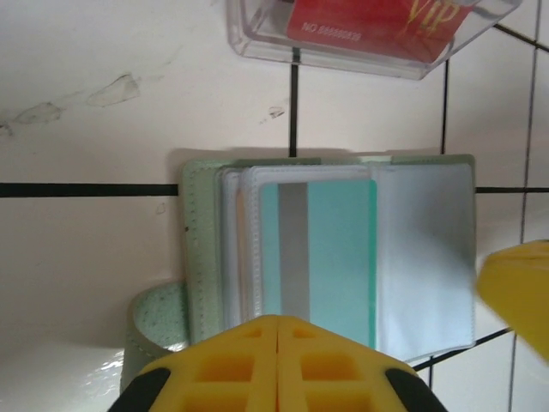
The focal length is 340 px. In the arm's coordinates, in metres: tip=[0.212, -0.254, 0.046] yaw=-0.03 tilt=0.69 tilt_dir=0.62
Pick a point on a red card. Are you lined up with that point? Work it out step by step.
Red card: pixel (405, 29)
Spot straight below the gripper: (230, 300)
Offset right in the picture ≈ 0.072 m
Offset up in the picture ≈ 0.103 m
Picture right, in the arm's axes = (cos(yaw), sin(yaw)) = (cos(-0.03), sin(-0.03)) = (1.000, -0.030)
Picture up, in the arm's axes = (-sin(yaw), cos(yaw)) = (0.030, 1.000)
Move = offset right × picture right + offset up × picture up = 0.072 × (1.000, -0.030) + 0.103 × (0.030, 1.000) = (0.075, 0.101) m
New position = tip + move = (0.212, -0.254) + (0.075, 0.101) = (0.287, -0.153) m
Length of the move = √(0.075² + 0.101²) = 0.126 m
Lined up (within 0.02 m)? 0.126 ≥ 0.02, so no
